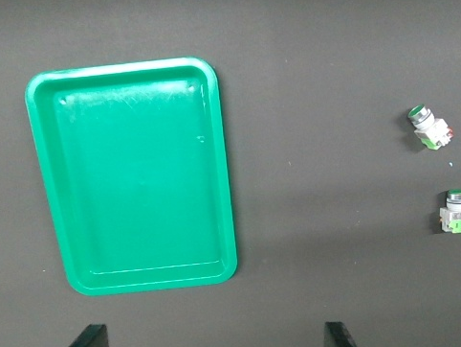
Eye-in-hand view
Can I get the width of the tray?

0.265 meters

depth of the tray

0.559 meters

